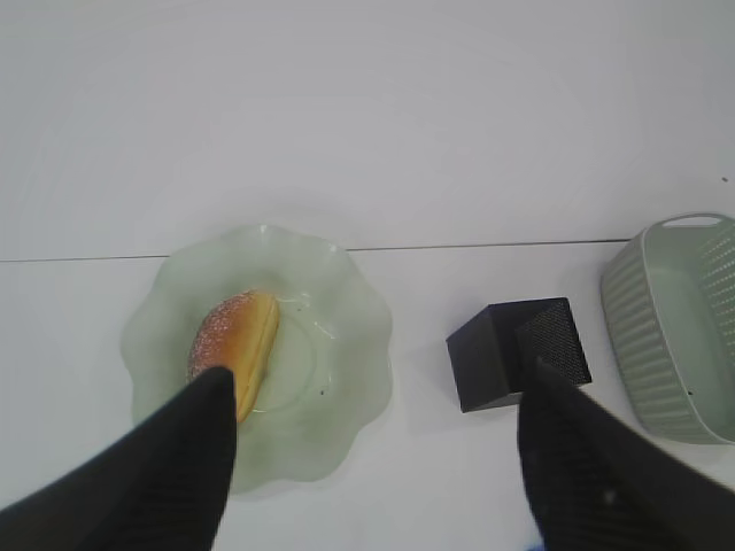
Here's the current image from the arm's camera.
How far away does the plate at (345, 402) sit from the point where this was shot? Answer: Around 48.6cm.
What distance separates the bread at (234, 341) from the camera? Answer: Around 45.3cm.
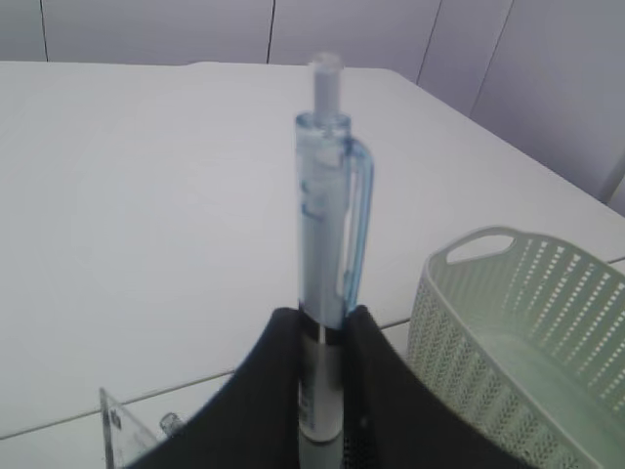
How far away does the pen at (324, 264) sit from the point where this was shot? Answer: Around 9.5cm.
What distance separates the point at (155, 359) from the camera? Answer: Around 32.3cm.
